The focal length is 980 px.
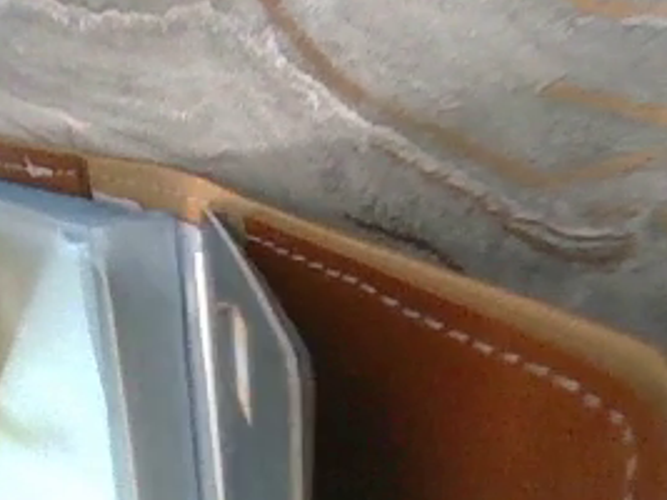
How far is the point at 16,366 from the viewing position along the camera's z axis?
14.7 centimetres

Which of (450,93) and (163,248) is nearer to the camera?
(450,93)

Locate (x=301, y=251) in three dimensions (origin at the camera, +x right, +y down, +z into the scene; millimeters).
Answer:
(-4, 0, 110)

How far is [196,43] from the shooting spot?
0.12m

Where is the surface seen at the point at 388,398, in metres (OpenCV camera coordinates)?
(0.006, 0.016, 0.103)

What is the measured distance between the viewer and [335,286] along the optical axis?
10.7 cm

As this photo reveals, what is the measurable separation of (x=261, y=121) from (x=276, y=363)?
0.096ft

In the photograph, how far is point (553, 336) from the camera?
0.293 ft

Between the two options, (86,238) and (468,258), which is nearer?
(468,258)

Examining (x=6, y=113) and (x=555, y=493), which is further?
(x=6, y=113)

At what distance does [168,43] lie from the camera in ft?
0.41

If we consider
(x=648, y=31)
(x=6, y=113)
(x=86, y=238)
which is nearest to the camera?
(x=648, y=31)

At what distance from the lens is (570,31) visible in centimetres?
8.6

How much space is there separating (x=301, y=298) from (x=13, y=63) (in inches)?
2.75

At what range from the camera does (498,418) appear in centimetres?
9.3

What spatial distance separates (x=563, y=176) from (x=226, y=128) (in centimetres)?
4.6

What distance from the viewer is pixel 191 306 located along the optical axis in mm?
125

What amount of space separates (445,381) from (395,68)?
3.2 cm

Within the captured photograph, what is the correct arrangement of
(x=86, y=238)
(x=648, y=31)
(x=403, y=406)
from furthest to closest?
1. (x=86, y=238)
2. (x=403, y=406)
3. (x=648, y=31)

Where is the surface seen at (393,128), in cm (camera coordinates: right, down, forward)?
(0.6, -1.2, 10.2)

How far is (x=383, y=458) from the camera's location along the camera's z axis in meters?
0.10
